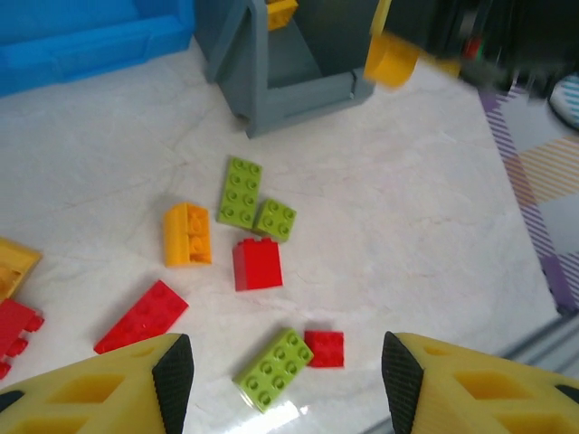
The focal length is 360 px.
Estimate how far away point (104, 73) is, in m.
0.306
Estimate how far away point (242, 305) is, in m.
0.311
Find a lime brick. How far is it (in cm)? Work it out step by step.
Location: (274, 221)
Edges: (258, 213), (292, 226)
Size in the image = sqrt((292 - 258)**2 + (226 - 213)**2) = 36 px
Actual size ~ 3.4 cm
Distance from the camera = focal length * actual size / size in the image = 360 * 3.4 / 36 = 34.0 cm
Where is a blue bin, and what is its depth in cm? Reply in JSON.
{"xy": [55, 41], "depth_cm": 24.3}
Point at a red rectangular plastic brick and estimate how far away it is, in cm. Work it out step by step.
Location: (327, 344)
Edges: (323, 331), (323, 367)
Size in the image = 367 - 331 = 36 px
Actual size ~ 3.1 cm
Distance from the camera = focal length * actual size / size in the image = 360 * 3.1 / 36 = 31.0 cm
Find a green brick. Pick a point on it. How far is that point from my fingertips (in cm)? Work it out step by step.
Where the fingertips would meet: pixel (287, 352), depth ~ 9.3 cm
Green brick: pixel (284, 357), depth ~ 29.3 cm
Forward = object depth - fingertip depth = 29.3 - 9.3 = 20.0 cm
Right of the fingertips ~ -0.1 cm
Down from the fingertips ~ 8.0 cm
Total distance = sqrt(forward**2 + right**2 + down**2) = sqrt(20.0**2 + (-0.1)**2 + 8.0**2) = 21.5 cm
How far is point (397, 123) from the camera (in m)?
0.458
